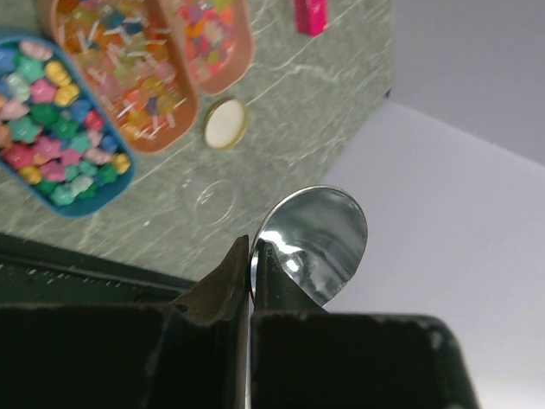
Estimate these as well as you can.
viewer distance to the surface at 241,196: 670 millimetres
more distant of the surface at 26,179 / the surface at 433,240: the surface at 433,240
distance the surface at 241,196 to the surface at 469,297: 554 millimetres
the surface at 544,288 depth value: 707 millimetres
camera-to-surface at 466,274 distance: 764 millimetres
